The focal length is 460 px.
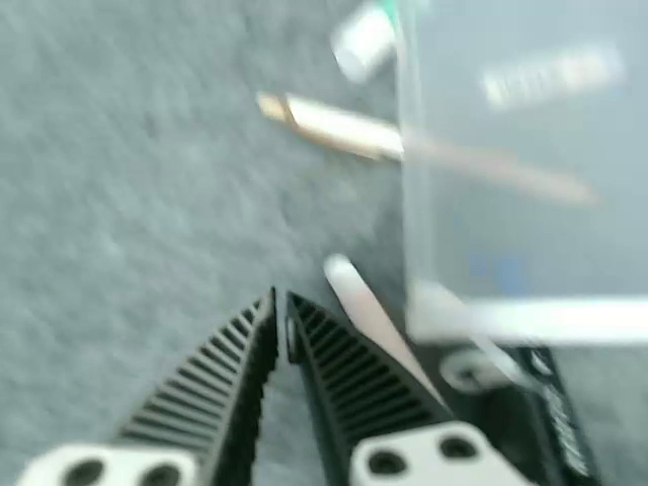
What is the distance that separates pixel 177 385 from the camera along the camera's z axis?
93 mm

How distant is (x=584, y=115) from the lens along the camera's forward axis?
0.677 feet

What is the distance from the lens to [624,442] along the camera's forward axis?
0.510 feet

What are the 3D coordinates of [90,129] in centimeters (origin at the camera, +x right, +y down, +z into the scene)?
(-11.6, -5.8, 22.9)

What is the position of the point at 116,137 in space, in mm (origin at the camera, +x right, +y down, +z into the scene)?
(-102, -53, 226)

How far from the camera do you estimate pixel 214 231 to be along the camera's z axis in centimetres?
20.1

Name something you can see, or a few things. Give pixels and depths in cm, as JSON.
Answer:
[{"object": "white pen", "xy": [367, 309], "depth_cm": 17.3}]

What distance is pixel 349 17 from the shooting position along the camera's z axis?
249 millimetres

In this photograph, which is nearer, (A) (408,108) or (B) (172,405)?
(B) (172,405)

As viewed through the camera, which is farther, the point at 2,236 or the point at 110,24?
the point at 110,24

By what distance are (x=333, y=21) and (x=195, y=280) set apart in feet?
0.521

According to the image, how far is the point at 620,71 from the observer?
215mm

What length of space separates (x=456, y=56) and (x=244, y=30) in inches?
4.47

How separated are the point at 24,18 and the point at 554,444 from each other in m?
0.336

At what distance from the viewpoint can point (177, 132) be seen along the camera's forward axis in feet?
0.739

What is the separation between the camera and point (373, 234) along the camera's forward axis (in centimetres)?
19.2

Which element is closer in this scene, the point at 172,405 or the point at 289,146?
the point at 172,405

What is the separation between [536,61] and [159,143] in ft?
0.611
